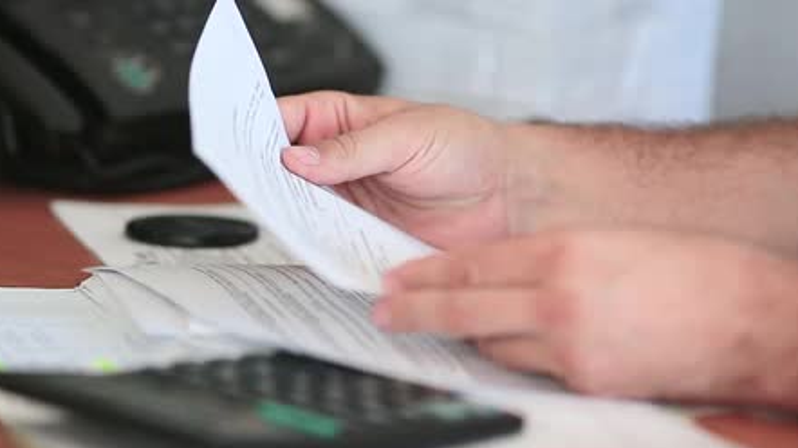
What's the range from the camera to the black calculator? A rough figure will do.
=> Roughly 79 centimetres from the viewpoint.
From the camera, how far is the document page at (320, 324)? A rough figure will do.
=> Somewhere near 96 centimetres.
